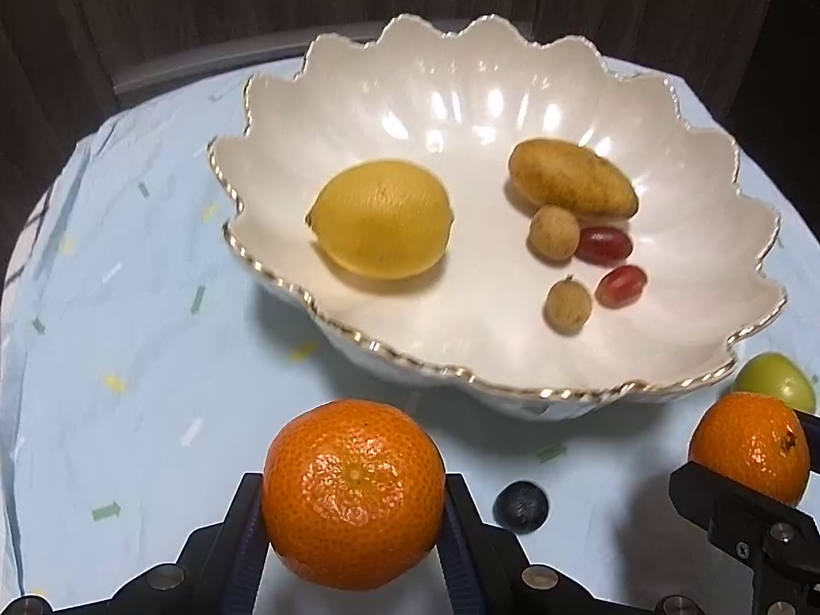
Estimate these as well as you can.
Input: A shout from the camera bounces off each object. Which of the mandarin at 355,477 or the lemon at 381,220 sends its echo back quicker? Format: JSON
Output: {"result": "the mandarin"}
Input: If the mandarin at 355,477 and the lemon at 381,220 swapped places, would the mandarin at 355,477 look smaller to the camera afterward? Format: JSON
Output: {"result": "yes"}
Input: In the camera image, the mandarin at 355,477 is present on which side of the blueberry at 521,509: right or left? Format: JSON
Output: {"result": "left"}
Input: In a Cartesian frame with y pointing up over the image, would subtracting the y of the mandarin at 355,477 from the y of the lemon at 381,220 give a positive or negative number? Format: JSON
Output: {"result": "positive"}
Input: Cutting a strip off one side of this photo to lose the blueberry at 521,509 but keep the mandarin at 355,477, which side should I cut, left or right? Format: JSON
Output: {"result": "right"}
